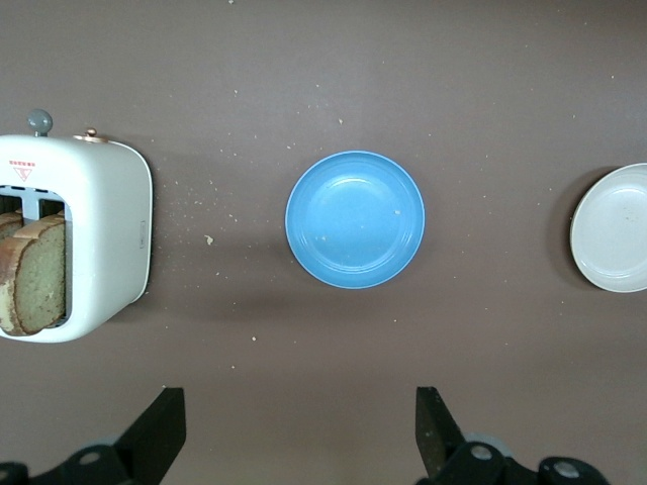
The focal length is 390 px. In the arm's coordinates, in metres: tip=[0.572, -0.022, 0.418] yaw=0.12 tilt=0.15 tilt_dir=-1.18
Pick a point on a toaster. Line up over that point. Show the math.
Toaster: pixel (88, 177)
Where the gripper would land: (307, 223)
Error right in the picture ≈ -0.221 m
Error up in the picture ≈ 0.081 m
Picture right, in the arm's axes = (cos(yaw), sin(yaw)) = (cos(0.12), sin(0.12)) = (0.993, 0.120)
Picture up, in the arm's axes = (-sin(yaw), cos(yaw)) = (-0.120, 0.993)
Move = error right · picture right + error up · picture up = -0.221 · (0.993, 0.120) + 0.081 · (-0.120, 0.993) = (-0.229, 0.054) m
Goal = tip + move = (0.572, -0.022) + (-0.229, 0.054) = (0.343, 0.032) m
Distance to move = √((-0.229)² + 0.054²) = 0.235 m
Lined up already (within 0.02 m)? 0.235 ≥ 0.02, so no
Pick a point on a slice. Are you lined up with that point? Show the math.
Slice: pixel (32, 257)
Where the gripper would land: (307, 223)
Error right in the picture ≈ -0.252 m
Error up in the picture ≈ 0.012 m, after correcting for the viewing angle (in raw pixels, the point is below the landing spot)
Picture right, in the arm's axes = (cos(yaw), sin(yaw)) = (cos(0.12), sin(0.12)) = (0.993, 0.120)
Picture up, in the arm's axes = (-sin(yaw), cos(yaw)) = (-0.120, 0.993)
Move = error right · picture right + error up · picture up = -0.252 · (0.993, 0.120) + 0.012 · (-0.120, 0.993) = (-0.252, -0.018) m
Goal = tip + move = (0.572, -0.022) + (-0.252, -0.018) = (0.320, -0.040) m
Distance to move = √((-0.252)² + (-0.018)²) = 0.253 m
Lined up (within 0.02 m)? 0.253 ≥ 0.02, so no
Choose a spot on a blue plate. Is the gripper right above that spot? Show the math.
Blue plate: pixel (356, 207)
Where the gripper would land: (307, 223)
Error right in the picture ≈ 0.072 m
Error up in the picture ≈ 0.021 m
Picture right, in the arm's axes = (cos(yaw), sin(yaw)) = (cos(0.12), sin(0.12)) = (0.993, 0.120)
Picture up, in the arm's axes = (-sin(yaw), cos(yaw)) = (-0.120, 0.993)
Move = error right · picture right + error up · picture up = 0.072 · (0.993, 0.120) + 0.021 · (-0.120, 0.993) = (0.069, 0.029) m
Goal = tip + move = (0.572, -0.022) + (0.069, 0.029) = (0.641, 0.007) m
Distance to move = √(0.069² + 0.029²) = 0.075 m
Lined up (within 0.02 m)? 0.075 ≥ 0.02, so no
